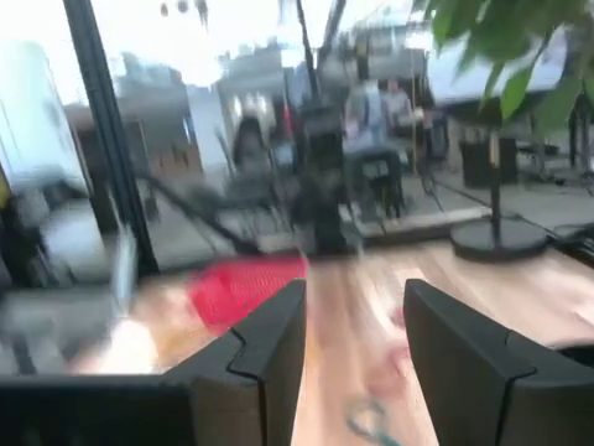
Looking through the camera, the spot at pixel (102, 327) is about 25 in away.
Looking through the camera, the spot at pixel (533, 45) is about 8 in away.
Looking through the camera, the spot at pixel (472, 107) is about 23 in away.
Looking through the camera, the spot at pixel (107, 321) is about 25 in away.
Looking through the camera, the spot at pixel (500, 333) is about 3 in away.
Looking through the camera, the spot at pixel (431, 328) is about 3 in away.
